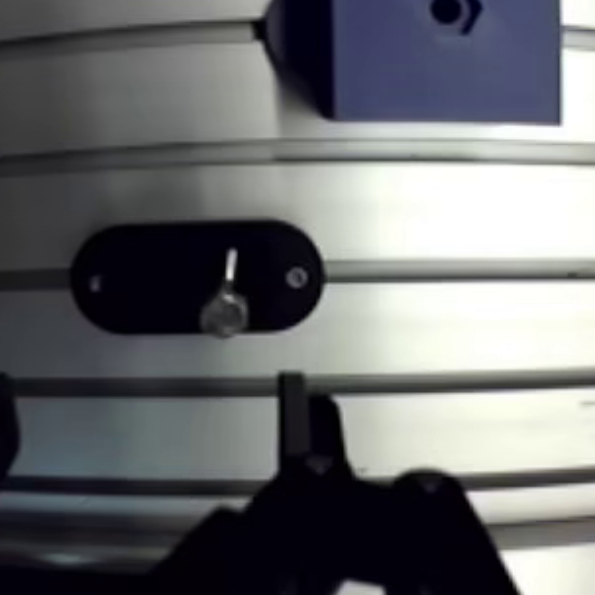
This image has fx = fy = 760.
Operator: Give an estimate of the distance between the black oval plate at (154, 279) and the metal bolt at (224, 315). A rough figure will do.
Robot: 5 cm.
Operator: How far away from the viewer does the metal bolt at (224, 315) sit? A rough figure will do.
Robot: 26 cm.
